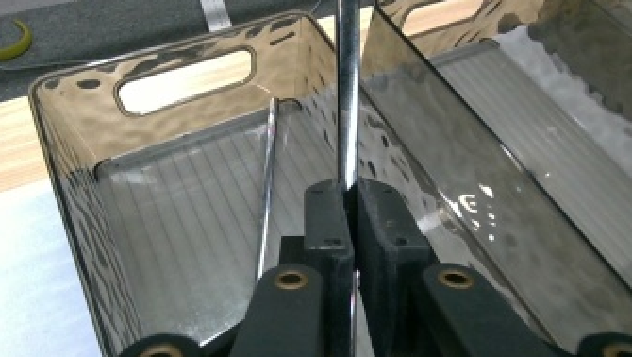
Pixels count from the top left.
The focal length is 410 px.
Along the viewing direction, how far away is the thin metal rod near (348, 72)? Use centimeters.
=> 8.8 centimeters
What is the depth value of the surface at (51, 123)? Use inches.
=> 8.2 inches
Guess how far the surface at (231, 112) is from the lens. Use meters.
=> 0.287 meters
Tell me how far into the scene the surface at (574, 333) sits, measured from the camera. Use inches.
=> 8.2 inches
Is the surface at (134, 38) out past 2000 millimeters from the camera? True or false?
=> False
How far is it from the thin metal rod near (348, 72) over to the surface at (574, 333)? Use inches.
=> 7.9 inches
